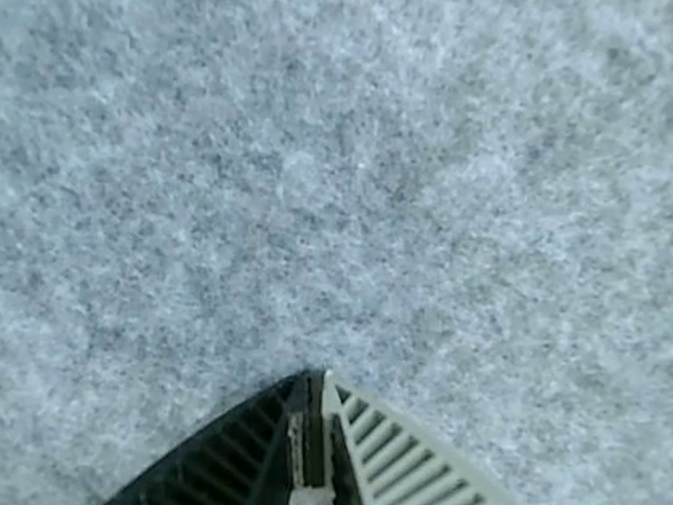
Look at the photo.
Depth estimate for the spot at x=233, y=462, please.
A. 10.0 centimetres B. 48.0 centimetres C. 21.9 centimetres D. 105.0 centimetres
A.
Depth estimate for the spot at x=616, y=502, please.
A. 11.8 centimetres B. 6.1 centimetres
A.
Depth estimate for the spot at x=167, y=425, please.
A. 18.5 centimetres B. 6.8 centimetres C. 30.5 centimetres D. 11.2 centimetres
D.
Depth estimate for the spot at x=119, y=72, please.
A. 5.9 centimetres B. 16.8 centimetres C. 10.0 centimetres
C.
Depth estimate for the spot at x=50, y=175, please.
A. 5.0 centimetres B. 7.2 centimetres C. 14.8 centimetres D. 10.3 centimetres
D.
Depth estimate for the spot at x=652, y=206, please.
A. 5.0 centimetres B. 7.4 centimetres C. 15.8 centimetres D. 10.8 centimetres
D.
